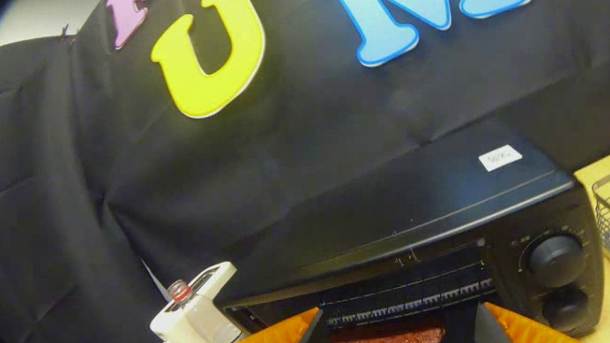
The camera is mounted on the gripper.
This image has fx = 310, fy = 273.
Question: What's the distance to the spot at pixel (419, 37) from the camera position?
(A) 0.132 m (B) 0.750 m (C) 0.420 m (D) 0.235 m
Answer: C

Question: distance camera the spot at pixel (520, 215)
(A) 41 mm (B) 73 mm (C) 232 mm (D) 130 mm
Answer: D

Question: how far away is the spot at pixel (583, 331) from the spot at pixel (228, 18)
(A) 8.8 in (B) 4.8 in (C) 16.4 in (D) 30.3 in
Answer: D

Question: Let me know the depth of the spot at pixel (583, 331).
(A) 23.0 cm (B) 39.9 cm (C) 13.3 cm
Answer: C

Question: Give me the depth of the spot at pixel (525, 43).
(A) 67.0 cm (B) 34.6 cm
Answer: B

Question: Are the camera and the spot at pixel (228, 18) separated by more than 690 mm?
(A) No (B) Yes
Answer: A

